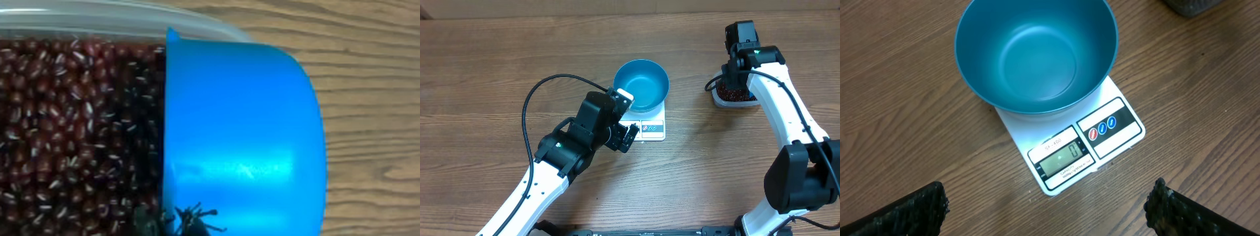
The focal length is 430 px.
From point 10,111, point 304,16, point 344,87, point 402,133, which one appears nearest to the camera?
point 10,111

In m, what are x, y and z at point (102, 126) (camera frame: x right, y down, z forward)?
(-0.046, 0.004, 0.182)

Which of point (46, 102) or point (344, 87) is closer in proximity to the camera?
point (46, 102)

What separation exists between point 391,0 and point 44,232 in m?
0.292

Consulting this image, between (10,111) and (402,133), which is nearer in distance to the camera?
(10,111)

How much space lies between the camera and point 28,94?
171 millimetres

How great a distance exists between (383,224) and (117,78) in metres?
0.268

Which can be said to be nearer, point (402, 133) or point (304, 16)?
point (304, 16)

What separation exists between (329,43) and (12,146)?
22.2 centimetres

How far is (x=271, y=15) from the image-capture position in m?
0.278

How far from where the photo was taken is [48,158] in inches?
6.84

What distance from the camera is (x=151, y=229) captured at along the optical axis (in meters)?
0.083

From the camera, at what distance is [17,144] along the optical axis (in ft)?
0.557

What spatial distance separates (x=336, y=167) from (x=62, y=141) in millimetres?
215

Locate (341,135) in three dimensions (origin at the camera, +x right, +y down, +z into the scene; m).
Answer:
(0.096, 0.012, 0.324)

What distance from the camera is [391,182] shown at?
357 millimetres

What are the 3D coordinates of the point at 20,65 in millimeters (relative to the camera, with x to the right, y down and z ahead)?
(-78, -21, 170)

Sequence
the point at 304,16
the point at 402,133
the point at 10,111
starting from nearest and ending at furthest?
the point at 10,111, the point at 304,16, the point at 402,133

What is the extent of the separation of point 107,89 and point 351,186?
223 mm

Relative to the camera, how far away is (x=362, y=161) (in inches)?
13.29

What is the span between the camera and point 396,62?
0.343 meters

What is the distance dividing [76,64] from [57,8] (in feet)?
0.145

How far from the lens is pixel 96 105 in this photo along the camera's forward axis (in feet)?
0.592
